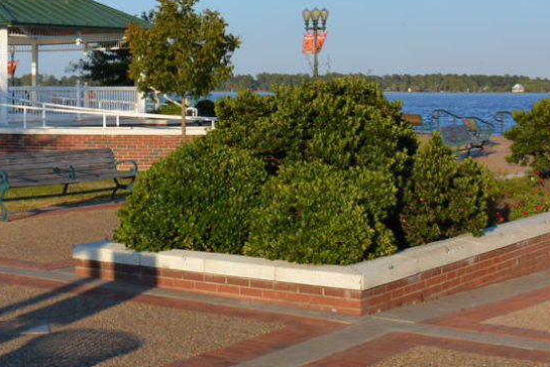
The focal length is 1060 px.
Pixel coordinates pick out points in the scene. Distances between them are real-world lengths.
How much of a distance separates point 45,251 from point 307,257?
12.8ft

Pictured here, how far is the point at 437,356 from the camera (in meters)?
7.12

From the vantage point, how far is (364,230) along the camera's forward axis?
8.62 m

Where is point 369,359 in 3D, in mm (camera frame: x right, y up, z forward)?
(618, -1151, 6968)

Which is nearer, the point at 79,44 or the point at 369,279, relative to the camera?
the point at 369,279

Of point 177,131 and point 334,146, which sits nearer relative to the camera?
point 334,146

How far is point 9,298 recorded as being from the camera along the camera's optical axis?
8775 millimetres

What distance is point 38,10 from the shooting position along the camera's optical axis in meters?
29.6

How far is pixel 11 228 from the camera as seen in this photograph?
13298mm

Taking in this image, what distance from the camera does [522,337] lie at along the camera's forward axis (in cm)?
775

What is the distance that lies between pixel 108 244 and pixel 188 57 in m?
15.5

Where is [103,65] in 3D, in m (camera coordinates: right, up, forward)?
(-6.63, 4.59, 40.88)

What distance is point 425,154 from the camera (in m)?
10.0

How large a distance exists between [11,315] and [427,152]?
4143mm

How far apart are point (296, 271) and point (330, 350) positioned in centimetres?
138

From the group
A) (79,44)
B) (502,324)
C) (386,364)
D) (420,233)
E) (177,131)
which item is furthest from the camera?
(79,44)

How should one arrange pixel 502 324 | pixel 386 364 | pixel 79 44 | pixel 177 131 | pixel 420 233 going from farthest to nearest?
pixel 79 44 → pixel 177 131 → pixel 420 233 → pixel 502 324 → pixel 386 364

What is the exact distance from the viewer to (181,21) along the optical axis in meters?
24.6

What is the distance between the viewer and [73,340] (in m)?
7.34

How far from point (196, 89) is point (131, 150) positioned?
83.9 inches

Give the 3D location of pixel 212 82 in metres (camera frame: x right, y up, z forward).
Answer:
(-1.49, 2.40, 25.28)

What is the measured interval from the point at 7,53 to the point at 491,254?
21.5 metres

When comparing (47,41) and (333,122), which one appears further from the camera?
(47,41)
